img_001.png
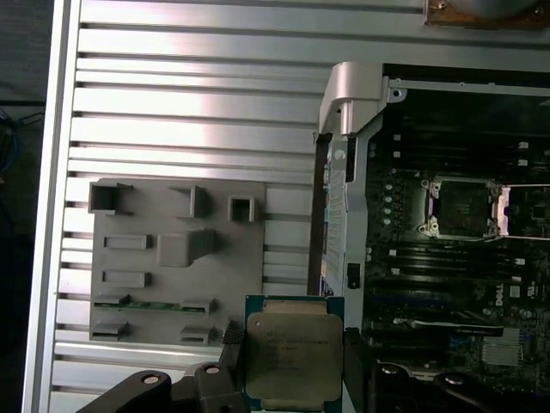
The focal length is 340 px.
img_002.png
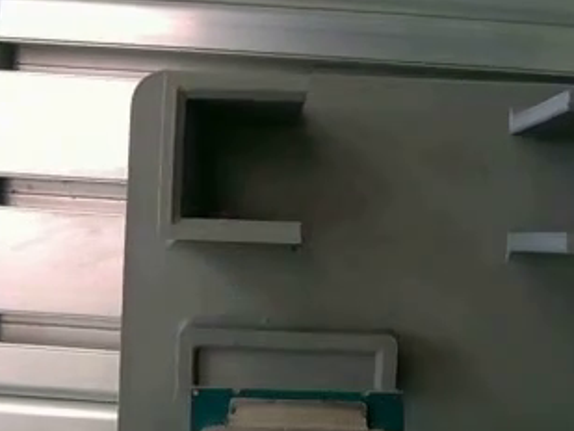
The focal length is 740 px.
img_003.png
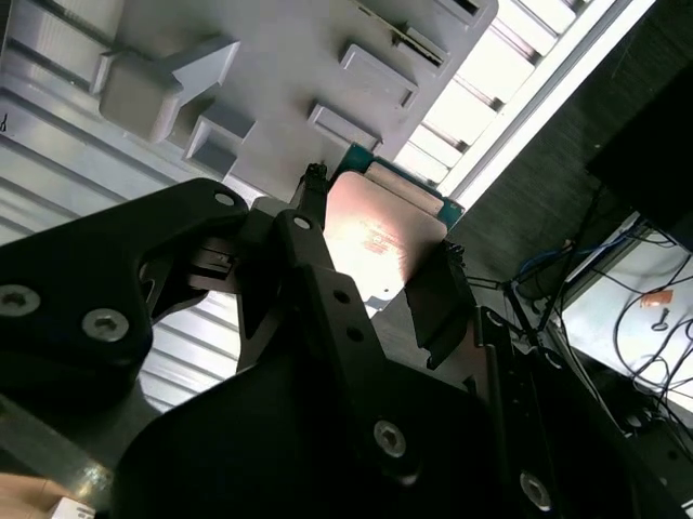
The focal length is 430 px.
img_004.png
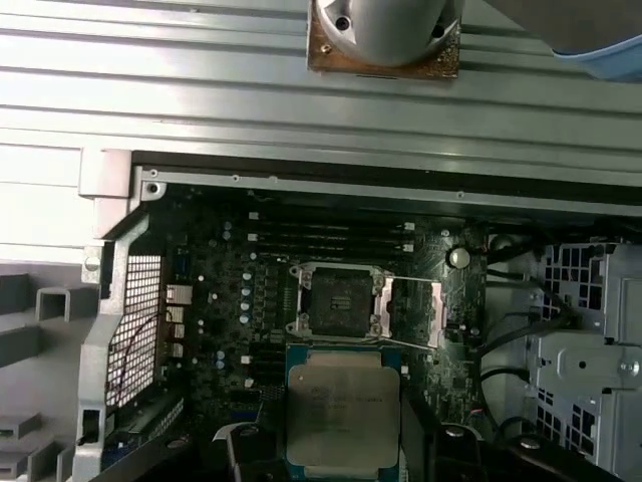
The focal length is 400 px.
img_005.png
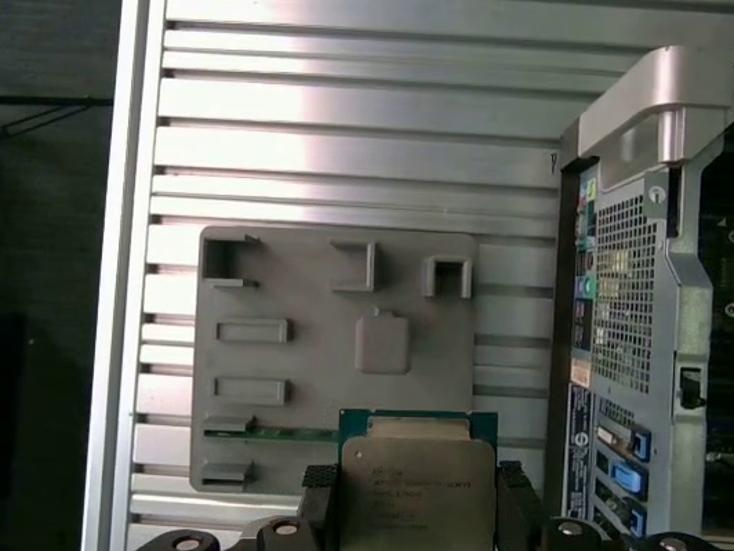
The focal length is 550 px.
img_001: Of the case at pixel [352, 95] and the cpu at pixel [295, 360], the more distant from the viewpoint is the case.
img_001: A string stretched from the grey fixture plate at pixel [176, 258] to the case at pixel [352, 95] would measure 19.7 centimetres.
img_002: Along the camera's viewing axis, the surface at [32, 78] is 21.3 centimetres out.
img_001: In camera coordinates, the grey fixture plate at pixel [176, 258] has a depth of 29.1 centimetres.
